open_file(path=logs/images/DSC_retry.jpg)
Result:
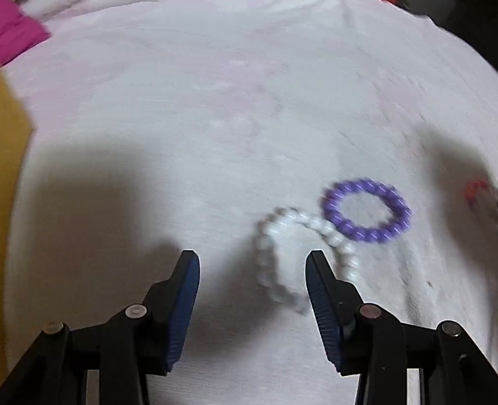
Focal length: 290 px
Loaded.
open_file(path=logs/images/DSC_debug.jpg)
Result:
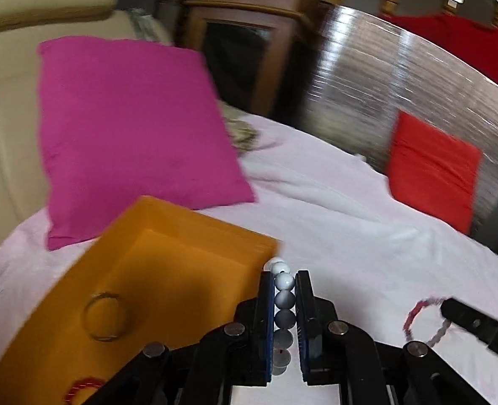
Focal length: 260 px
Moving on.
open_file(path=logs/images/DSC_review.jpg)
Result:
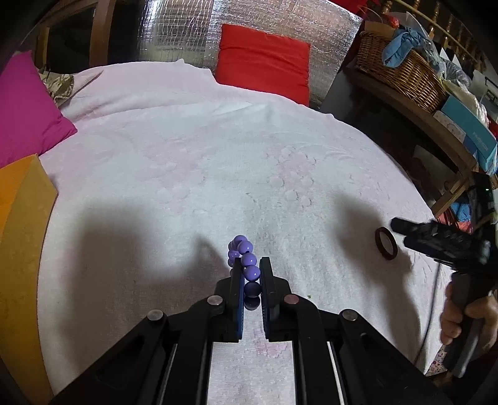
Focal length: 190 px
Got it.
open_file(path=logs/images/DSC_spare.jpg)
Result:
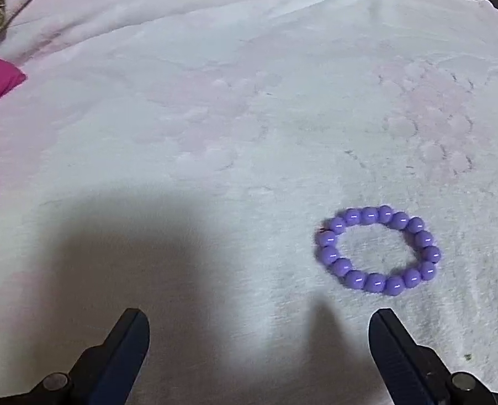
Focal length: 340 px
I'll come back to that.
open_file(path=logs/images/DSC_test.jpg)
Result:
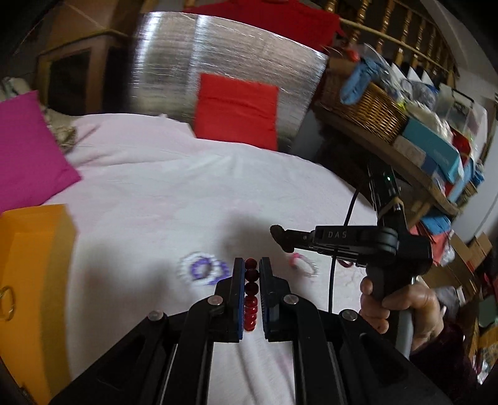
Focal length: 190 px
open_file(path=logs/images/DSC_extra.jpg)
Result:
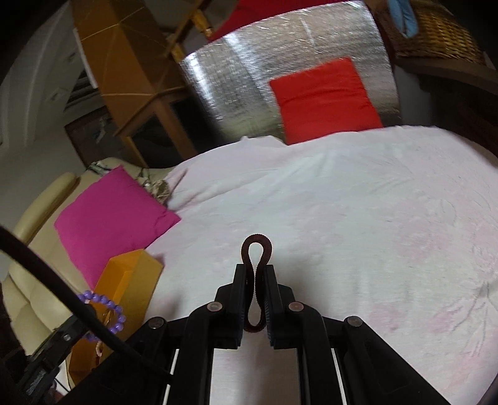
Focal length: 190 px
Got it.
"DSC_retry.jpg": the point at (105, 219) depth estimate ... 148 mm
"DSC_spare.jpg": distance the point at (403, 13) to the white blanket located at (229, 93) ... 286 mm
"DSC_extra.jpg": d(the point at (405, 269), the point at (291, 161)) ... 418 mm
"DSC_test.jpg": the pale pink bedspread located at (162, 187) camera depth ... 395 mm
